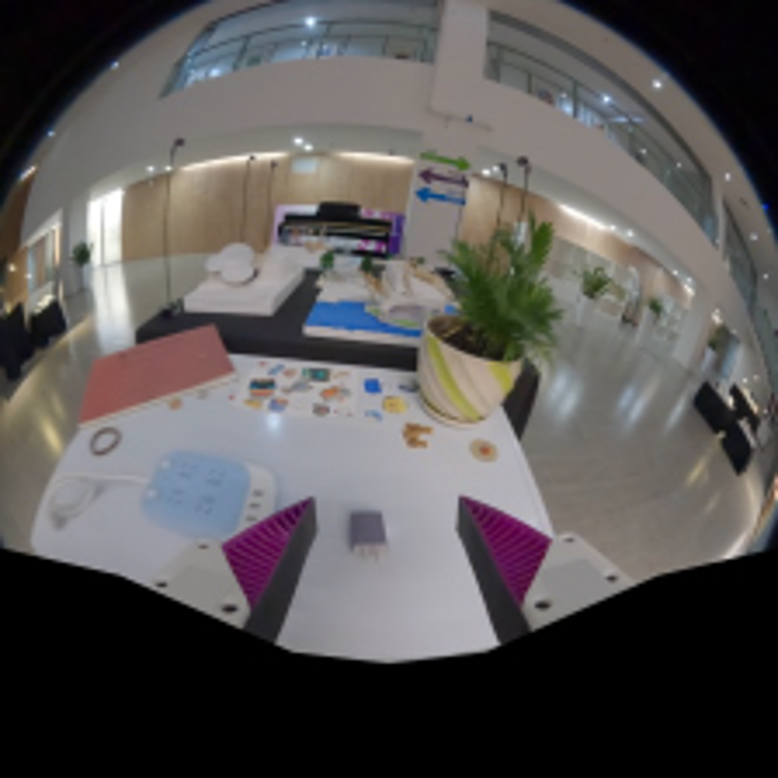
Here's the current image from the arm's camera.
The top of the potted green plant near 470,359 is 33.8 cm above the work surface.
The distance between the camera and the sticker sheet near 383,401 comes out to 55.8 cm.
